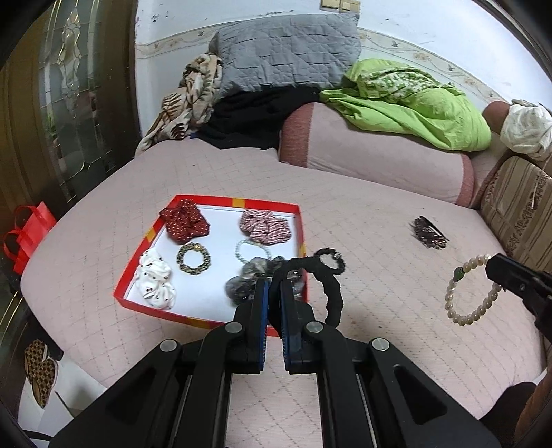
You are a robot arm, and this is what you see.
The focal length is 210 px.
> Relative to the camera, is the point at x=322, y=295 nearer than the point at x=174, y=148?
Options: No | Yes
Yes
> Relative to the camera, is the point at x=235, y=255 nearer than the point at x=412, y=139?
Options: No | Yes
Yes
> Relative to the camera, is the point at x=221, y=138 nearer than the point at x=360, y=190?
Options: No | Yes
No
